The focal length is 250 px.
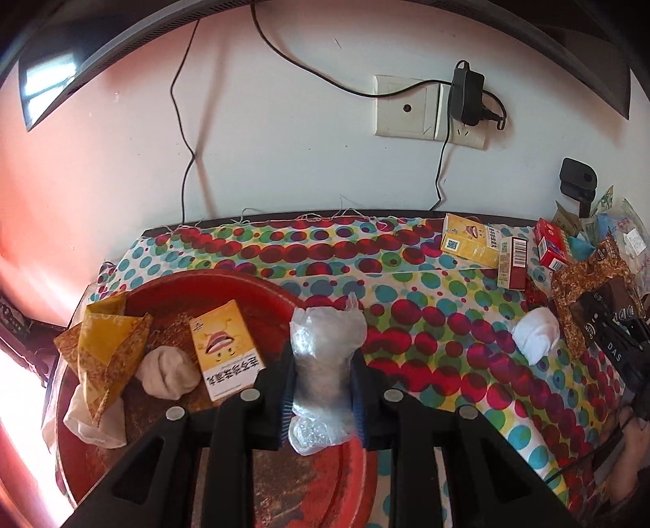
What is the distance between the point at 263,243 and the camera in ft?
1.054

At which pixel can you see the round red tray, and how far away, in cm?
[244, 280], 22.9 cm

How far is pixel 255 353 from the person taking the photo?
188 mm

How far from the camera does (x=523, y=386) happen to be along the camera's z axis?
0.168 meters

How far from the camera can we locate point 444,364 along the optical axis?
199mm

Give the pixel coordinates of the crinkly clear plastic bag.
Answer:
[325,366]

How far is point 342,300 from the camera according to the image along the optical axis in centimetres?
25.5

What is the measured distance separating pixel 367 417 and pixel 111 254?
2.062ft

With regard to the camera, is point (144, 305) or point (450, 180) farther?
point (450, 180)

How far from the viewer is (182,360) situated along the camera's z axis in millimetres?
177

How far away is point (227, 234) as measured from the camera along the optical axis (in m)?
0.339

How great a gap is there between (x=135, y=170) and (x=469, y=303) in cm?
51.5

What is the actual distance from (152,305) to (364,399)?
10.59 inches

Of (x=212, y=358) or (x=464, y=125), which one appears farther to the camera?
(x=464, y=125)

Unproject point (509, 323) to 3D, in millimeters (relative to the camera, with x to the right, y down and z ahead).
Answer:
(211, 48, 217)

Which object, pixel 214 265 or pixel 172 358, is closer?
pixel 172 358

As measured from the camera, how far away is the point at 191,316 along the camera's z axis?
0.248 metres

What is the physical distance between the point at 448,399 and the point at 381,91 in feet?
1.104

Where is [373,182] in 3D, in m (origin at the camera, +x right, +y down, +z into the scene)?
(0.076, -0.142, 0.337)
